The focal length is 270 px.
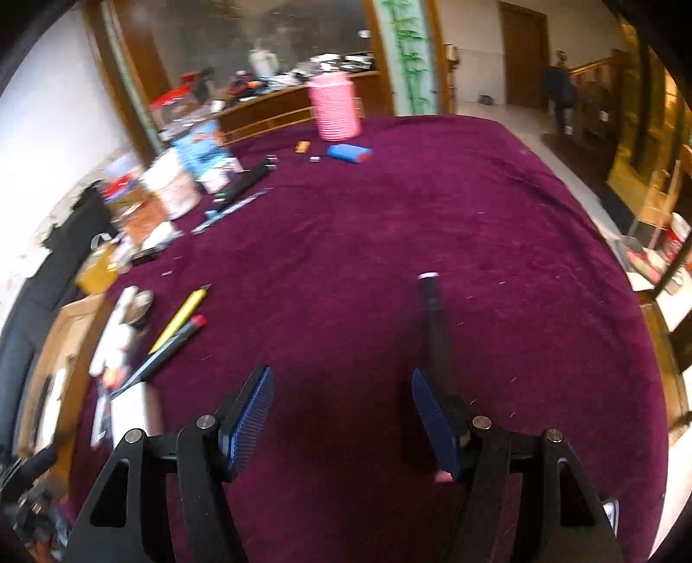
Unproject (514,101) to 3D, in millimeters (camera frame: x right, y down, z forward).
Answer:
(2731, -3123, 2662)

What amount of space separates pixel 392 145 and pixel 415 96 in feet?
3.182

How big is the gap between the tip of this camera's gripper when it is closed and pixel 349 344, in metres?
0.060

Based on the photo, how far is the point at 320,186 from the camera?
0.346 meters

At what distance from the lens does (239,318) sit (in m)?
0.226

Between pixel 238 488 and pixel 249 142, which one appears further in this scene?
pixel 249 142

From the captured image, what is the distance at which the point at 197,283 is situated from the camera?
10.78 inches

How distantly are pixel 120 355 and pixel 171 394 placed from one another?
0.092 m

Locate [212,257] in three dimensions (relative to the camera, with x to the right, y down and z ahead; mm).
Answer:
(-160, -50, 298)

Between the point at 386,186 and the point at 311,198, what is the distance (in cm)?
9.8

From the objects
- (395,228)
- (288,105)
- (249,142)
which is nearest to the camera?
(395,228)

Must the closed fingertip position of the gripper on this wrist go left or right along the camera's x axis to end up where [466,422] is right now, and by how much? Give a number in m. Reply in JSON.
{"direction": "right", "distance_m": 0.042}

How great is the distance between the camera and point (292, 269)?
0.251m

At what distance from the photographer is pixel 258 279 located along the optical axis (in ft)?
0.828

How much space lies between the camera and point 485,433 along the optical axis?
0.070 meters

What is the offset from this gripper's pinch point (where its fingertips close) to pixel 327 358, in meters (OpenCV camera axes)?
(-0.011, 0.006, 0.056)

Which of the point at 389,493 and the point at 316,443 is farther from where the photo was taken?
the point at 316,443

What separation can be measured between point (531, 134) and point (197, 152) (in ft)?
10.796

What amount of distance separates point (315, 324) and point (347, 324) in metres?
0.026

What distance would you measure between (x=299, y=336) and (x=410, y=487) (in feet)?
0.440

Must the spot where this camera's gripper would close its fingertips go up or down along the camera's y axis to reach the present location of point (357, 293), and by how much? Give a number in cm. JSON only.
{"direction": "up", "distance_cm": 4.0}

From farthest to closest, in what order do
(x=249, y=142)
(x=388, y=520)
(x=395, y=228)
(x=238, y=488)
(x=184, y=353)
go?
1. (x=249, y=142)
2. (x=395, y=228)
3. (x=184, y=353)
4. (x=238, y=488)
5. (x=388, y=520)

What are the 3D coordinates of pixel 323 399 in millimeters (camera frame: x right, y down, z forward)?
(-12, 67, 167)

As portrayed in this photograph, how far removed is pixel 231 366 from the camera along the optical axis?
0.197 m

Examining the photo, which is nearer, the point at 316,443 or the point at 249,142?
the point at 316,443

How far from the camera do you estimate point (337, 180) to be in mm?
347

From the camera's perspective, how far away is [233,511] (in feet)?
0.405
